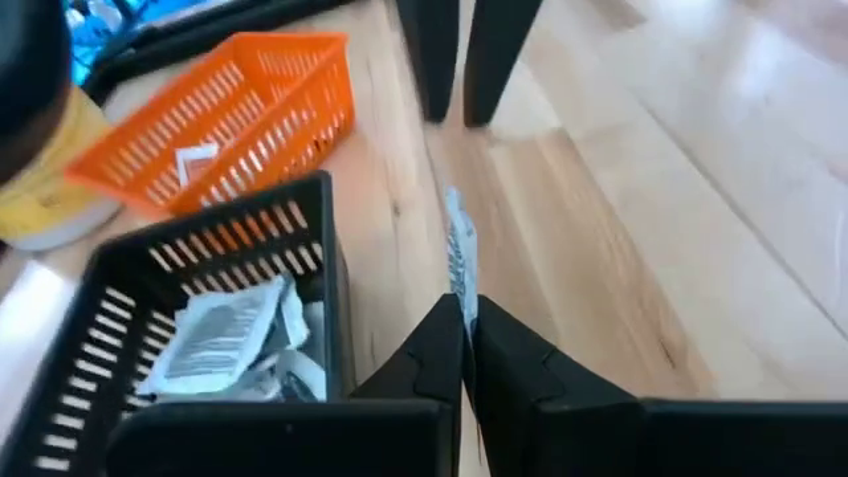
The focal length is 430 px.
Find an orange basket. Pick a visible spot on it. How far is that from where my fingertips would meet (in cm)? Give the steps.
Where the fingertips would meet: at (466, 317), depth ≈ 11.0 cm
Orange basket: at (272, 70), depth ≈ 31.7 cm
Forward = object depth - fingertip depth = 31.7 - 11.0 = 20.7 cm
Right of the fingertips ≈ -12.5 cm
Down from the fingertips ≈ -14.7 cm
Straight-line distance = √(forward² + right² + down²) = √(20.7² + (-12.5)² + (-14.7)²) = 28.3 cm
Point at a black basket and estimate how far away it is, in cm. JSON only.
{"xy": [221, 249], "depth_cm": 20.1}
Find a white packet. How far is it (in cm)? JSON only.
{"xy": [213, 349], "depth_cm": 18.5}
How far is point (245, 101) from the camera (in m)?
0.327
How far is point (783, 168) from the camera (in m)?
0.192
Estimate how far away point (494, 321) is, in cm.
8.8
